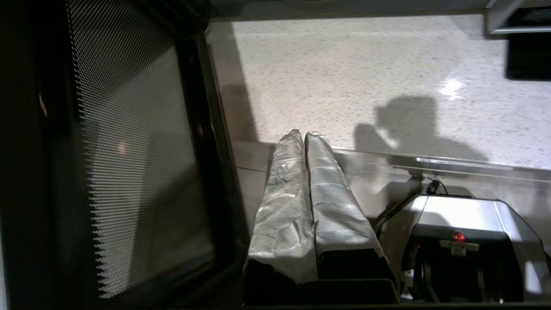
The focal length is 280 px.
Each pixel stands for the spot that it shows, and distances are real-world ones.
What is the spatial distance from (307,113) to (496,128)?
22.2 centimetres

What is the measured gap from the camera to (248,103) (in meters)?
0.400

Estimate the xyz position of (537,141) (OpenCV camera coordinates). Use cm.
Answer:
(29.4, -1.9, 31.2)

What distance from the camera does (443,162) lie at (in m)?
0.334

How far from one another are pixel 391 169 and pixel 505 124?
5.30 inches

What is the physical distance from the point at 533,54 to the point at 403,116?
0.491 feet

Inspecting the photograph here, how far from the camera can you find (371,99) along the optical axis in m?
0.361

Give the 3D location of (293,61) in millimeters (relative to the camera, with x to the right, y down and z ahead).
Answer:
(25, -136, 391)

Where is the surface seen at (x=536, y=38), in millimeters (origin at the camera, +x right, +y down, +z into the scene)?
(293, -136, 314)

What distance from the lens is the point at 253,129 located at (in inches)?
15.54

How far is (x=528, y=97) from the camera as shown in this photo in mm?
318

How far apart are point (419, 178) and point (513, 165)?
100 millimetres

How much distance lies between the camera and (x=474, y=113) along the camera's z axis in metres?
0.330

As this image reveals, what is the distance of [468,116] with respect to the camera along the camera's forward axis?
13.05 inches

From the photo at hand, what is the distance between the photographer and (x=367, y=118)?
36.0cm

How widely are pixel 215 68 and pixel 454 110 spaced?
12.84 inches

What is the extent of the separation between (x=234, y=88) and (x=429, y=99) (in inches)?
10.18

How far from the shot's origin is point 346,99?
36.9cm
